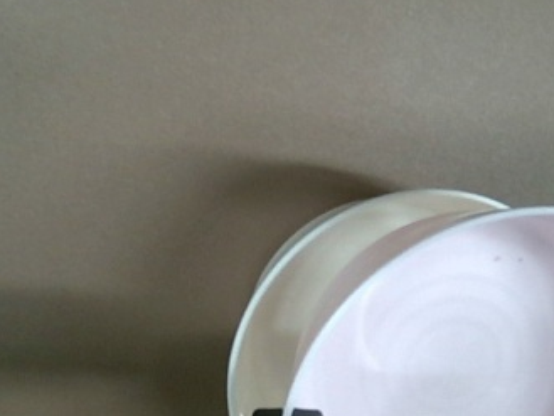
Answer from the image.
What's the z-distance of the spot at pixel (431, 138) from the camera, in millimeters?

222 mm

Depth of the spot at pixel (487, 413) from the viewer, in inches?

7.4 in

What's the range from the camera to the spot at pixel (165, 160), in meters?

0.207 m

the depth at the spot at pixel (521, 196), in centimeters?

23.4 cm

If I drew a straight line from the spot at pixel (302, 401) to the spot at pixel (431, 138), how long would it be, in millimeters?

99 mm

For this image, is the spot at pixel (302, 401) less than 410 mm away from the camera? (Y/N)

Y

